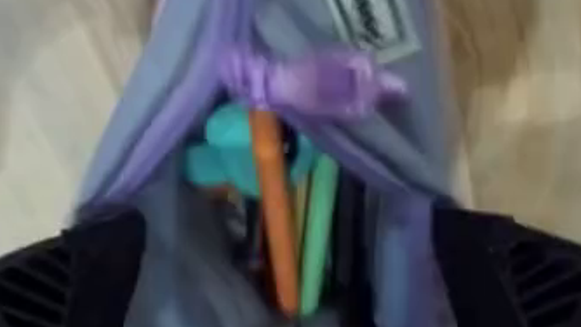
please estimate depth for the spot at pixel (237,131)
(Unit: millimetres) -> about 216 mm
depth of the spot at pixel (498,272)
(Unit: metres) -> about 0.148 m
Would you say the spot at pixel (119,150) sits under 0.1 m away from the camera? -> no
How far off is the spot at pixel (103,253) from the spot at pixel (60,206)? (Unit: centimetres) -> about 14.9 cm
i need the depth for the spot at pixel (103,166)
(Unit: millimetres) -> about 198 mm
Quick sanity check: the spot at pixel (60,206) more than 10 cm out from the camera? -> yes
